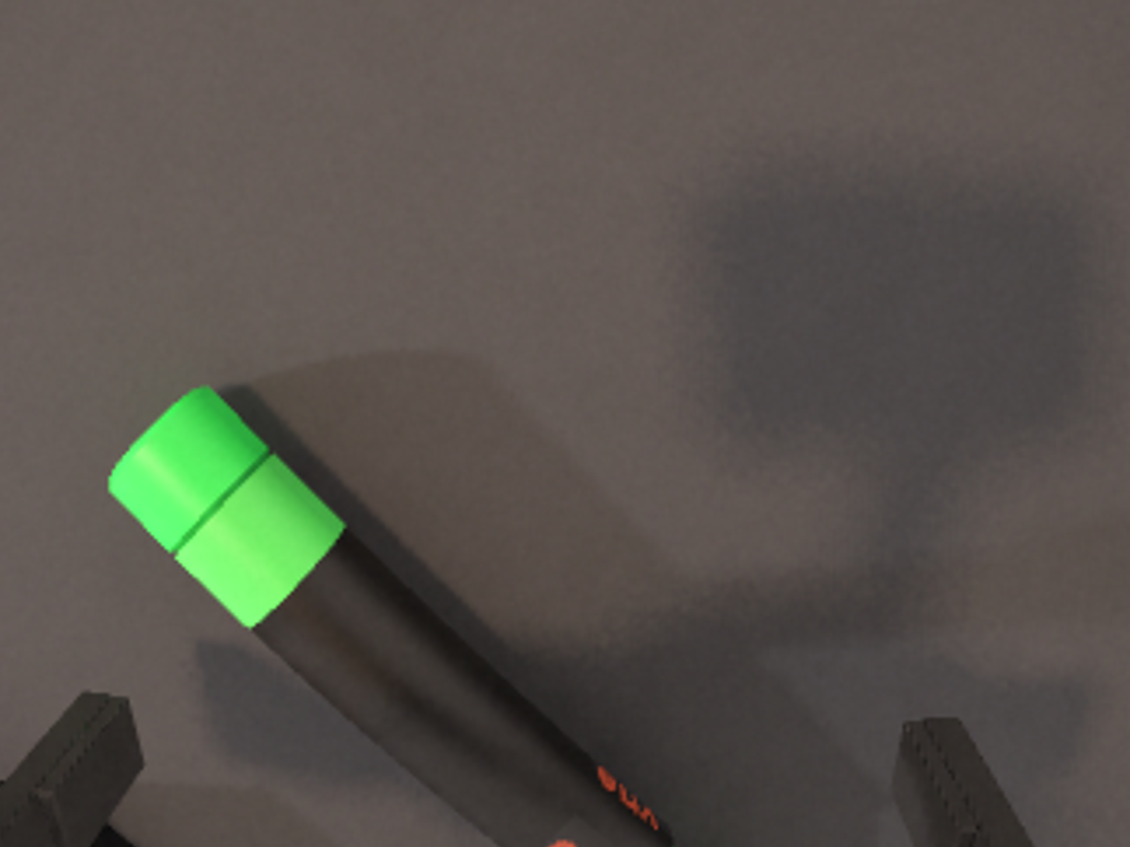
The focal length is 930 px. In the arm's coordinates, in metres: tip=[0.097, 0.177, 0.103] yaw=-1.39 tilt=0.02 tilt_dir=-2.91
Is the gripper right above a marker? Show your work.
Marker: pixel (411, 677)
Where the gripper would land: (518, 659)
Gap right in the picture ≈ -0.012 m
Gap up in the picture ≈ 0.006 m
Picture right, in the arm's axes = (cos(yaw), sin(yaw)) = (cos(-1.39), sin(-1.39)) = (0.180, -0.984)
Picture up, in the arm's axes = (-sin(yaw), cos(yaw)) = (0.984, 0.180)
Move = gap right · picture right + gap up · picture up = -0.012 · (0.180, -0.984) + 0.006 · (0.984, 0.180) = (0.004, 0.013) m
New position = tip + move = (0.097, 0.177) + (0.004, 0.013) = (0.101, 0.190) m
Length of the move = √(0.004² + 0.013²) = 0.014 m
Lined up (within 0.02 m)? 0.014 < 0.02, so yes
